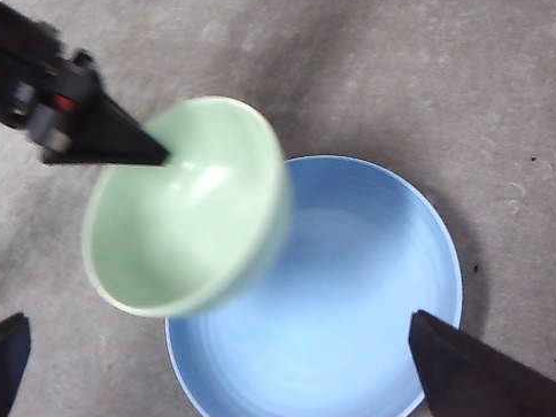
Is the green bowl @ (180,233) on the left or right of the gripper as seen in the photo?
left
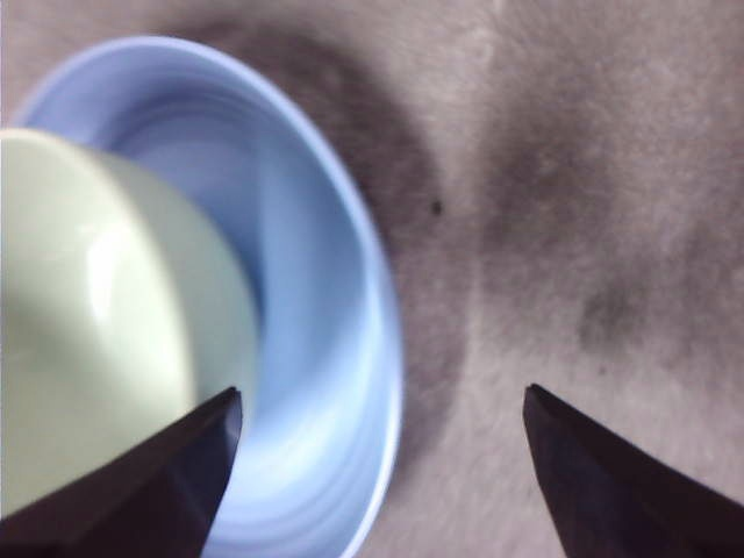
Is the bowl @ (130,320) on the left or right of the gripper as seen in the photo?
left
